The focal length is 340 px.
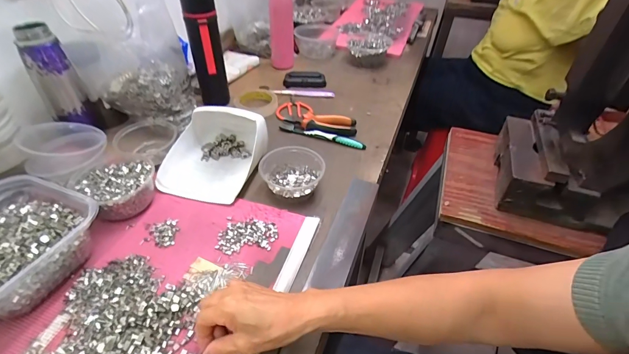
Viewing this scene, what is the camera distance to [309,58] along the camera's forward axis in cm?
102.9

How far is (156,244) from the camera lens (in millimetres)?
488

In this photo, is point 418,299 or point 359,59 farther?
point 359,59

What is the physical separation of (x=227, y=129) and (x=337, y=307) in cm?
42.9

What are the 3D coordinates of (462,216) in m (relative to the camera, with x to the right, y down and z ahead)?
(0.262, 0.070, 0.605)

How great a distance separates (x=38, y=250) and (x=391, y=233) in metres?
0.942

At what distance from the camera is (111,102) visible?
656 mm

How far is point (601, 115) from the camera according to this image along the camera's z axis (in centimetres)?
47.8

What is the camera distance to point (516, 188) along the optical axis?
1.889ft

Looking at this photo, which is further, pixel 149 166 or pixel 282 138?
pixel 282 138

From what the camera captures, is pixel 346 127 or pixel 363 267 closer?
pixel 346 127

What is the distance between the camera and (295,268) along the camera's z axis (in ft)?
1.545

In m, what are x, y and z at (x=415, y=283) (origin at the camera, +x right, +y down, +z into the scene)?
(0.115, 0.121, 0.387)

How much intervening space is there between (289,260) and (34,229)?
0.329 meters

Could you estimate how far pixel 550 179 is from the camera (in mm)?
551

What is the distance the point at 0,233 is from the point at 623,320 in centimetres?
64.8

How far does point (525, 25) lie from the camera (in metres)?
1.036

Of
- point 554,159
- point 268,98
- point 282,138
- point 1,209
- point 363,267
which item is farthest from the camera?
point 363,267

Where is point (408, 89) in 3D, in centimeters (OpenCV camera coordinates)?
(24.8, -23.2, 90.3)

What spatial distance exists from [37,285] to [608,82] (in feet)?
2.548

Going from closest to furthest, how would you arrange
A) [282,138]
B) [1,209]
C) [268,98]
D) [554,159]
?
[1,209]
[554,159]
[282,138]
[268,98]

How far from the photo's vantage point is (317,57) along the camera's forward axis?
105.6 centimetres

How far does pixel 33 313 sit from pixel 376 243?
38.64 inches
